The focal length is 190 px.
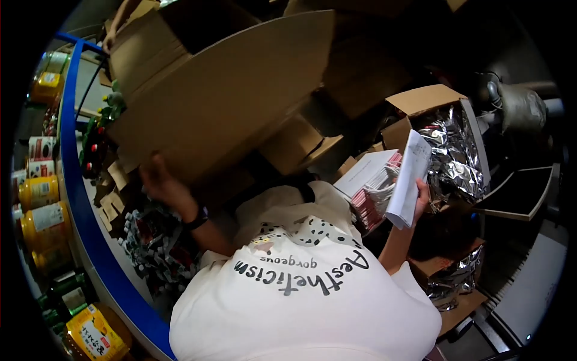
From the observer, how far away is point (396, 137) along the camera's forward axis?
52.1 cm

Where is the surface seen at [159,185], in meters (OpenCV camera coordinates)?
(-0.219, 0.001, 0.247)

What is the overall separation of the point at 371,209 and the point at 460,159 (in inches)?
16.08

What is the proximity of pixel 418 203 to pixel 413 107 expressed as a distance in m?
0.325

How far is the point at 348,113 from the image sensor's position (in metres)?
1.073

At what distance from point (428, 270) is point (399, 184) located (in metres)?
0.528

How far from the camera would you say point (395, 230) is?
1.210ft

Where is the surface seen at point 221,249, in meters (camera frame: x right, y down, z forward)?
(-0.143, 0.127, 0.332)

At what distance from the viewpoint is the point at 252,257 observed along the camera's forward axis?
250 mm

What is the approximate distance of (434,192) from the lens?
465 mm

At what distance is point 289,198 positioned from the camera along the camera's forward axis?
1.572 feet

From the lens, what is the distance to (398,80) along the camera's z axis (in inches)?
39.03

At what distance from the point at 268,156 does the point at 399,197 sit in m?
0.492

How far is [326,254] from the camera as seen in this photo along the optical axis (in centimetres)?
26.1

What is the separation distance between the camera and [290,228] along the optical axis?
0.371 metres

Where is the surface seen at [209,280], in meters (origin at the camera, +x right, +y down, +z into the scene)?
(-0.128, 0.144, 0.234)

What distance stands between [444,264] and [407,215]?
0.503 metres
